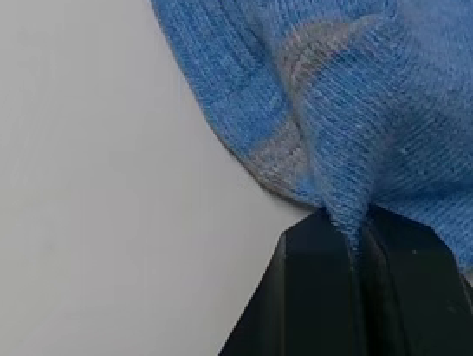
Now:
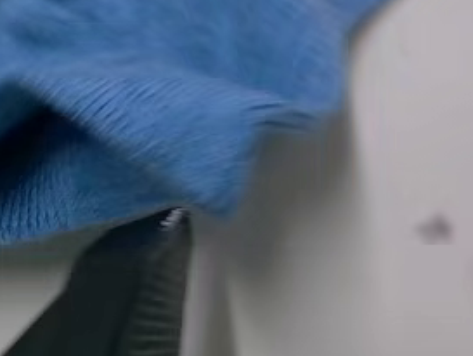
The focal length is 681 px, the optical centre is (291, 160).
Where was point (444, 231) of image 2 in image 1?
out of view
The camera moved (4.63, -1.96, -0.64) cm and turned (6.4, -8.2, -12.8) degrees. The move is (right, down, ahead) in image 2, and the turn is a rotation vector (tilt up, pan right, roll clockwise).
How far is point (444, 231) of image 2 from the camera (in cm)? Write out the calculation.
Match in image 1: out of view, so can't triangulate
Depth ≈ 12.7 cm
